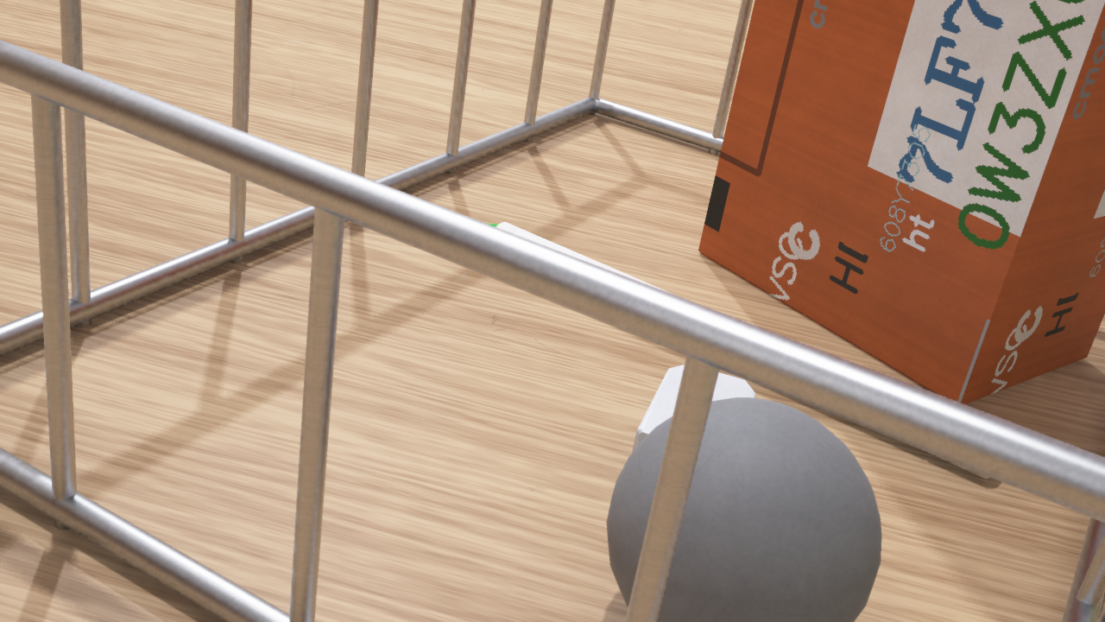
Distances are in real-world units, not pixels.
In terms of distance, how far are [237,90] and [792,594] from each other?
0.570 feet

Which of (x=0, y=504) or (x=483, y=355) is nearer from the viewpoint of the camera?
(x=0, y=504)

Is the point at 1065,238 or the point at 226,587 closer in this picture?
the point at 226,587

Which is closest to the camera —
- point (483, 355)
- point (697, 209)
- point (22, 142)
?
point (483, 355)

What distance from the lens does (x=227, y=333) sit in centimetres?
26.0

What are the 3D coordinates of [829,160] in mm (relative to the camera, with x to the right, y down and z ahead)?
(70, -38, 296)

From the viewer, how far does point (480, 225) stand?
0.13 m

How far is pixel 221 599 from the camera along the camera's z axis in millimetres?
179

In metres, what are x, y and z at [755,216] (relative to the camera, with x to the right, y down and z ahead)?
(0.055, -0.026, 0.319)

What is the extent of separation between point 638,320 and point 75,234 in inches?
6.35

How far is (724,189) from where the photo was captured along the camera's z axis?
0.33 metres

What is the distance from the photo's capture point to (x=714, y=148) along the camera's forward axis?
16.48 inches

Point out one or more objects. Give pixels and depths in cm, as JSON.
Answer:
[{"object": "ball", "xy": [755, 521], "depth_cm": 16.6}]

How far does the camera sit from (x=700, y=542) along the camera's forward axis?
168 mm

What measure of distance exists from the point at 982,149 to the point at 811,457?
0.398 feet

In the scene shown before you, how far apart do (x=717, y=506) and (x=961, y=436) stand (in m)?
0.06

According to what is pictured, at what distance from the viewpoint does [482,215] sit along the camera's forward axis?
13.39 inches

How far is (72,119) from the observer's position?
0.760 feet
